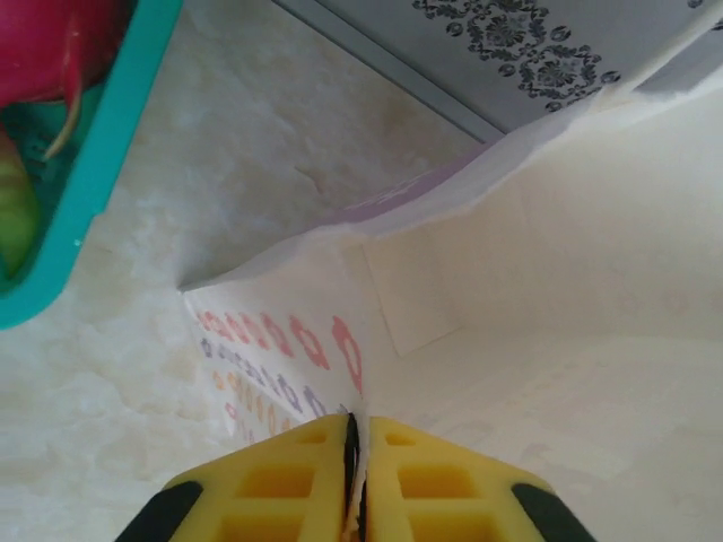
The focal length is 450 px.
Estimate the distance between the camera and point column 112, row 453. Measure in inches. Number only. 11.0
Tell me how far into the scene point column 628, row 52 sits, measured from the camera. Measure in inches. Number only. 13.0
In terms of distance from the camera, by what margin does point column 329, row 25 exceed point column 636, row 38, in inches? Number only. 2.2
Give me the depth of point column 77, row 99. Measure in inches. Number only. 8.9
Distance of point column 276, row 451 from the lens, in inches? Number only. 2.9
Depth to point column 247, row 456, please. Measure in inches. Number only. 2.8
